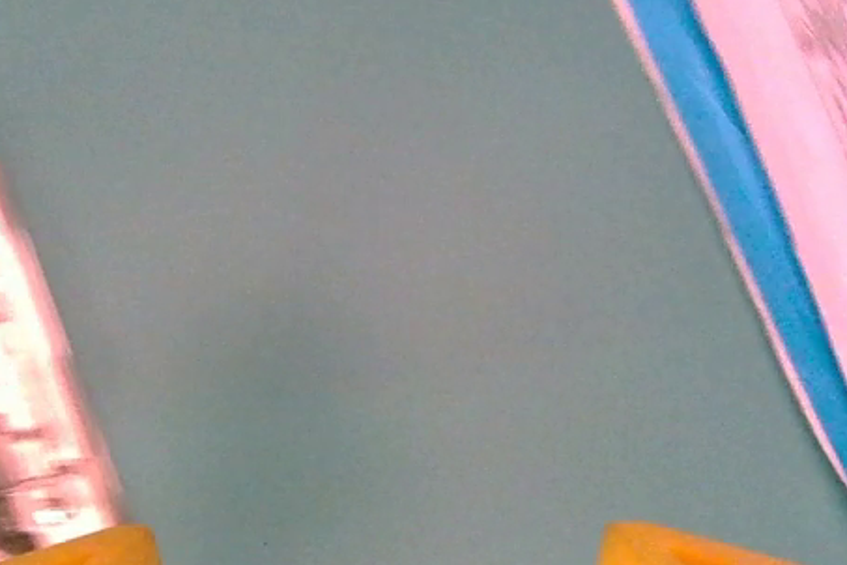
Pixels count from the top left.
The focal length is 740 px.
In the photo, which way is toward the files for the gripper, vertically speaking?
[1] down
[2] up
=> [2]
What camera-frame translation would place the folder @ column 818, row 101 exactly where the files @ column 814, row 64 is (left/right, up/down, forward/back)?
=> 0.1 centimeters to the left, 1.1 centimeters up, 0.1 centimeters forward.
